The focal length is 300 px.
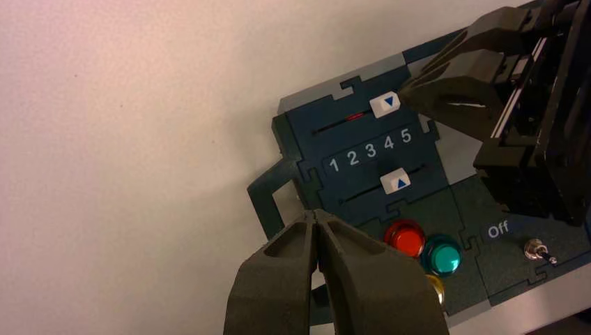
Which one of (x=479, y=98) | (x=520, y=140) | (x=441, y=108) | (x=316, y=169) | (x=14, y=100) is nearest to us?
(x=520, y=140)

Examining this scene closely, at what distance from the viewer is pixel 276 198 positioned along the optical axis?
0.31 meters

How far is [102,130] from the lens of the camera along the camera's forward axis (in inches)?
11.48

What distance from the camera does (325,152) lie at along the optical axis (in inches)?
8.85

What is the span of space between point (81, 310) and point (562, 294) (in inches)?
20.67

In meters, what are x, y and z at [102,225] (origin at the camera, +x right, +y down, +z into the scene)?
(-0.191, 0.057, 0.297)

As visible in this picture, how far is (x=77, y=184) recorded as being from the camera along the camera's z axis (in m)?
0.29

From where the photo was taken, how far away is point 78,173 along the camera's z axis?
0.958 feet

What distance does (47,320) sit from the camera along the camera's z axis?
11.72 inches

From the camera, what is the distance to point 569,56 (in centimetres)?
10.9

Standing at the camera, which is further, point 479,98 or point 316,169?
point 316,169

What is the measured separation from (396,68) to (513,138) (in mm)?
126

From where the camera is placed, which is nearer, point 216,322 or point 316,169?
point 316,169

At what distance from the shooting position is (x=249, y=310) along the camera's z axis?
70 mm

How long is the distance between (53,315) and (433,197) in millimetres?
375

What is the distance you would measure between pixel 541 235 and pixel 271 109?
0.852ft

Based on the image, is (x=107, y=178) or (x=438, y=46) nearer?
(x=438, y=46)

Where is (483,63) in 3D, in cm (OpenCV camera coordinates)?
(9.2, -5.1, 14.7)

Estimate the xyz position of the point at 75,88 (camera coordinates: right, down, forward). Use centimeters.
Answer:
(-21.0, -7.7, 28.7)

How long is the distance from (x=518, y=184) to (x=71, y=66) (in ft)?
1.18

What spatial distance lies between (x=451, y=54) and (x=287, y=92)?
0.16m

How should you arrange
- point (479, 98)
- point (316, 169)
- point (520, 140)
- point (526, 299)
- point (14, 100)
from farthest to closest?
point (526, 299), point (14, 100), point (316, 169), point (479, 98), point (520, 140)

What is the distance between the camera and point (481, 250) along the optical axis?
0.24 meters
